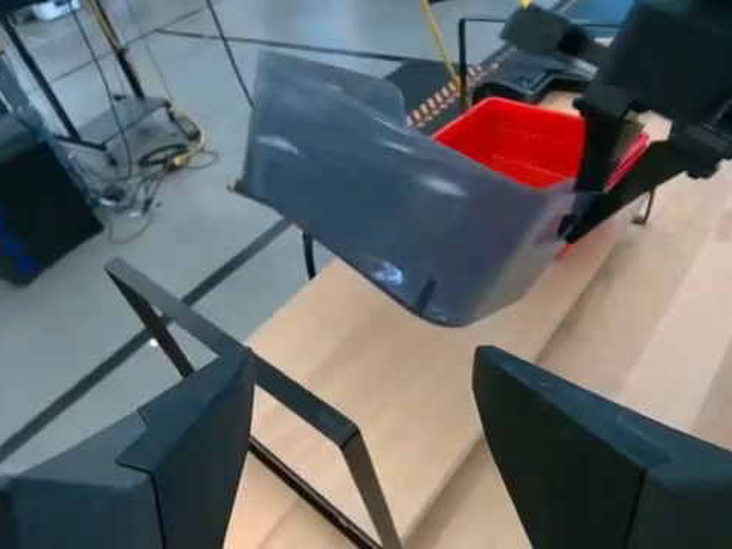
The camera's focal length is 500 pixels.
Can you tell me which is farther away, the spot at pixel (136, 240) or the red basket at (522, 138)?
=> spot at pixel (136, 240)
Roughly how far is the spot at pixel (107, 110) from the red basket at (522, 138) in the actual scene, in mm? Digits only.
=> 3599
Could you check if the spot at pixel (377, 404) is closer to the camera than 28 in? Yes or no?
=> yes
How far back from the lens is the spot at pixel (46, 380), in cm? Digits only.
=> 174.0
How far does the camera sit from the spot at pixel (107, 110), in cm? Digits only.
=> 333.5
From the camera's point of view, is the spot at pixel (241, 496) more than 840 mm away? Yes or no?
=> no
